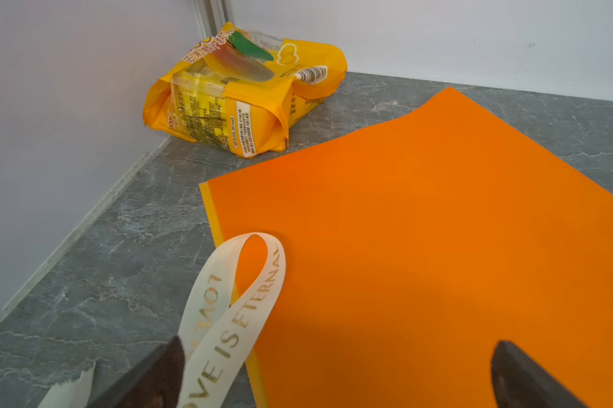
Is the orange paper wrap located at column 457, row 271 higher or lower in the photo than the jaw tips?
higher
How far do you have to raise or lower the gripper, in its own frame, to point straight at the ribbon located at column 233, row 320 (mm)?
down by 62 millimeters
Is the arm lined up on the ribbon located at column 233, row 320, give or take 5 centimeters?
no
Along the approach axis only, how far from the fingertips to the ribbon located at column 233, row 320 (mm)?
approximately 71 millimeters
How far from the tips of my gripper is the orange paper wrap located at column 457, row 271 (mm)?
approximately 152 millimeters
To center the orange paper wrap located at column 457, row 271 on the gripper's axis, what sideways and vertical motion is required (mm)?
right by 91 millimeters; down by 60 millimeters
